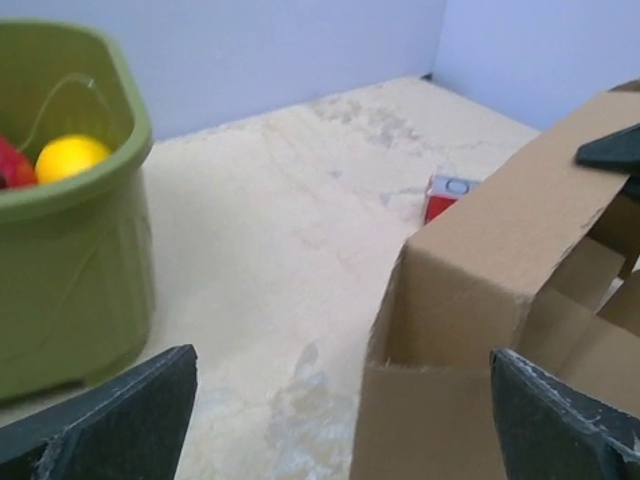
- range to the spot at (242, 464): 32 centimeters.
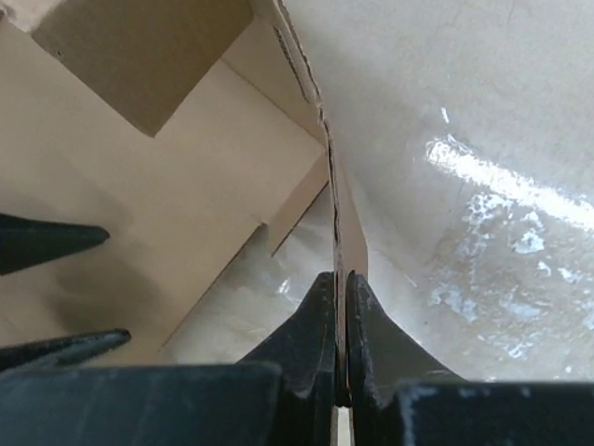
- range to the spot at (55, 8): 11 centimeters.
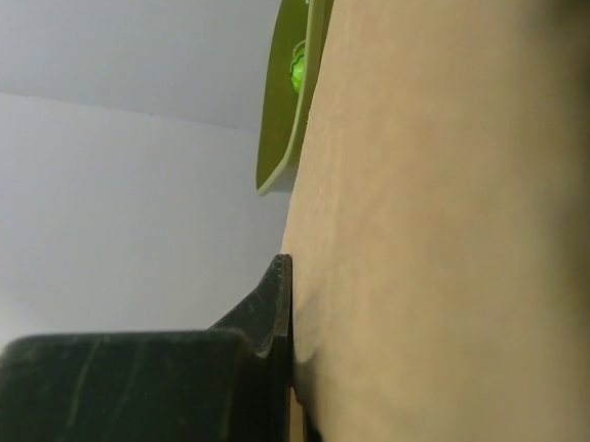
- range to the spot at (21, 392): 3 centimeters.
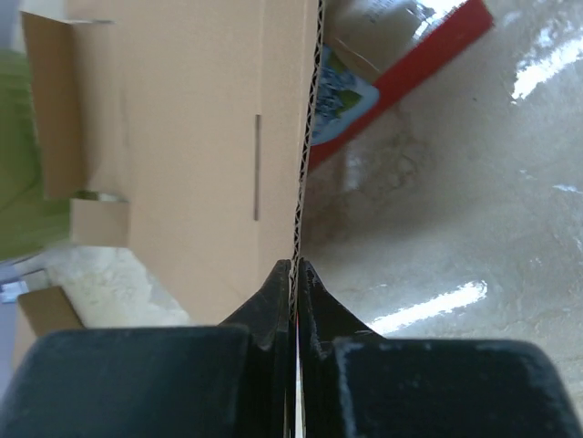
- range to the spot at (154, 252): 37 centimeters.
